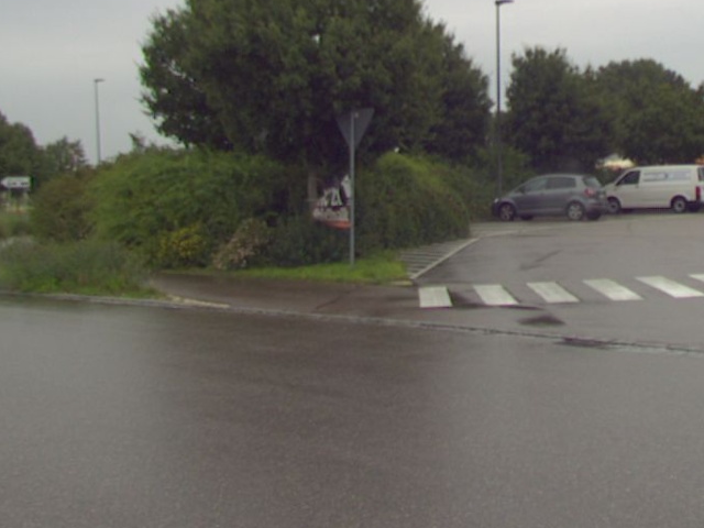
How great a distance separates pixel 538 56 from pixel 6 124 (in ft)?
135

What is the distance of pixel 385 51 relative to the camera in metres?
18.8

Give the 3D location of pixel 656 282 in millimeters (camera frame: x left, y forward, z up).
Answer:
(-4360, 15350, -257)

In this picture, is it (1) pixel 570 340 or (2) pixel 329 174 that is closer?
(1) pixel 570 340

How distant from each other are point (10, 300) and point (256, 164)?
23.6ft

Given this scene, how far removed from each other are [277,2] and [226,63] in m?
1.61

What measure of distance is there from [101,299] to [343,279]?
3.69 m

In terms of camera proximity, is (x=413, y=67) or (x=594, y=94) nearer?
(x=413, y=67)

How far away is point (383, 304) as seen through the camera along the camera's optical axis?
1427cm

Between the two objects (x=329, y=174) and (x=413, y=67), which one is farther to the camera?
(x=329, y=174)

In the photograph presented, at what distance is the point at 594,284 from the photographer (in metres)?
15.4

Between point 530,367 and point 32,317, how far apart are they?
1065cm

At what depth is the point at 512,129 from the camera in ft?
149

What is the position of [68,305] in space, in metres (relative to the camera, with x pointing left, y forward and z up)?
(4.25, 17.35, -0.59)

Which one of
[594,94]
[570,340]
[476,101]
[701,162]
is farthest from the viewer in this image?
[701,162]

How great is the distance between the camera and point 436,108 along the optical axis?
20.1 meters

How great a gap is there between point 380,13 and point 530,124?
2608cm

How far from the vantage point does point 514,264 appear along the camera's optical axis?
1926cm

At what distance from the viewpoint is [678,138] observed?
161 ft

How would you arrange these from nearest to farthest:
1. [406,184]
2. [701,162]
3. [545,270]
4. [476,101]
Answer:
[545,270] < [406,184] < [476,101] < [701,162]

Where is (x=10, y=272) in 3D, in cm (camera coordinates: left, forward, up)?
(529, 1789, -11)

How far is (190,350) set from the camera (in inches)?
434

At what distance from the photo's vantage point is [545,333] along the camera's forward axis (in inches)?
437
